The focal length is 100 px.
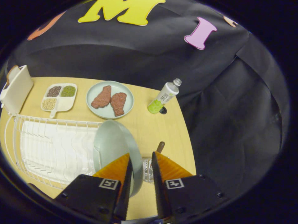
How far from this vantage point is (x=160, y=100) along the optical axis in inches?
15.80

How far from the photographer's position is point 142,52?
1.428ft

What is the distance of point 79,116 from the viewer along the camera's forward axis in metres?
0.318

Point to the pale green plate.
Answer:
(115, 146)

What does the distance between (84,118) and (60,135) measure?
0.128m

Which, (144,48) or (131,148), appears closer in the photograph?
(131,148)

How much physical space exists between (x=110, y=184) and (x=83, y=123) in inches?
12.52

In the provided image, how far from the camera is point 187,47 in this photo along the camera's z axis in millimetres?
425

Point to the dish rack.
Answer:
[44,149]

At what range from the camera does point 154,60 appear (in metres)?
0.498

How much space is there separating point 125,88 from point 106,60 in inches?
8.35

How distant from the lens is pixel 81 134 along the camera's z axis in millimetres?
282

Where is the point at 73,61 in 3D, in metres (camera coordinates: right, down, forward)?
(-0.397, -0.316, 0.350)

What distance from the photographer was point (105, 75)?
1.685 feet

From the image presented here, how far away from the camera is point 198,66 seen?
22.36 inches

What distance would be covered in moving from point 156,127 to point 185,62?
494 mm

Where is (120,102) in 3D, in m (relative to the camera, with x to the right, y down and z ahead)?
(-0.121, -0.051, 0.420)

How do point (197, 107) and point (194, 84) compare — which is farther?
point (197, 107)

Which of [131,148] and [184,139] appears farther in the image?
[184,139]
